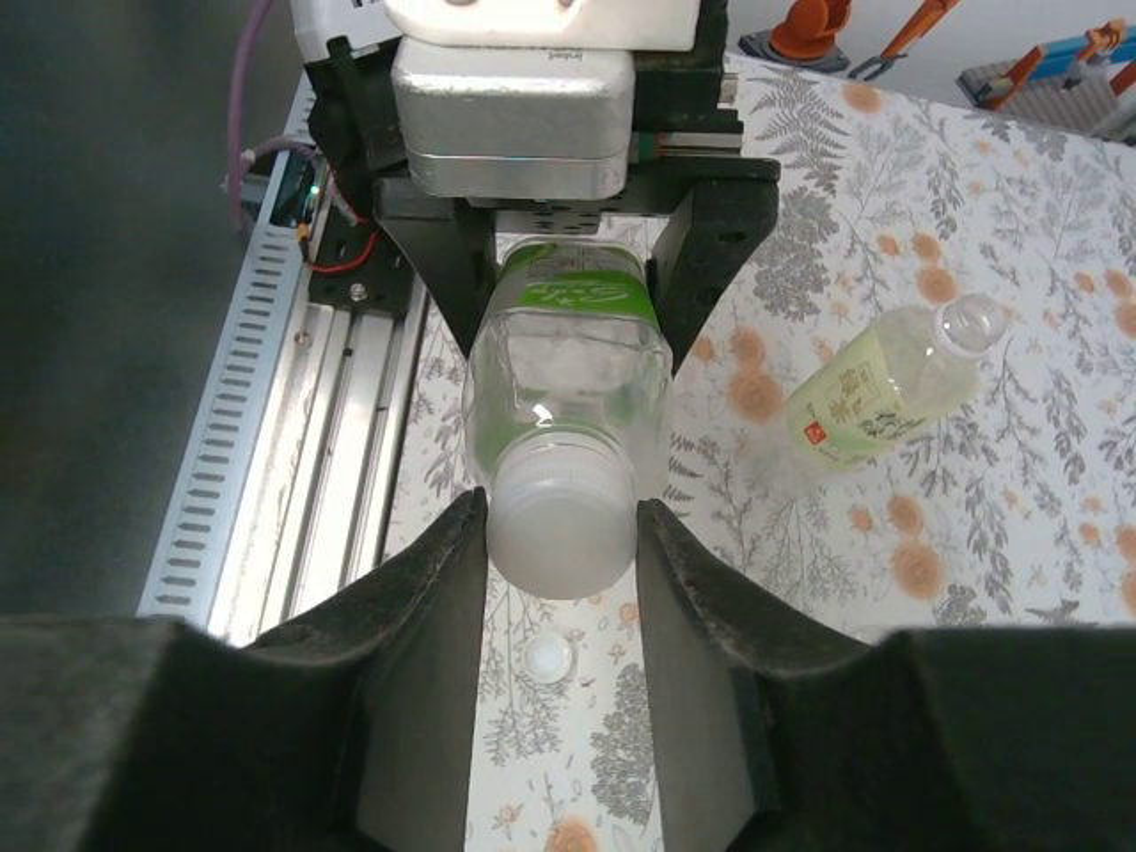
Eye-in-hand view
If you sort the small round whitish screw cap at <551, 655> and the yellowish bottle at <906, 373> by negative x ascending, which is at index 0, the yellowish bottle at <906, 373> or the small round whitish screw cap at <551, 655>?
The yellowish bottle
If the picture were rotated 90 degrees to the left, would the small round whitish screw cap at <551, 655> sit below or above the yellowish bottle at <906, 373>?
Below
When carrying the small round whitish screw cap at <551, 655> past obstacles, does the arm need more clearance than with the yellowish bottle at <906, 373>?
No
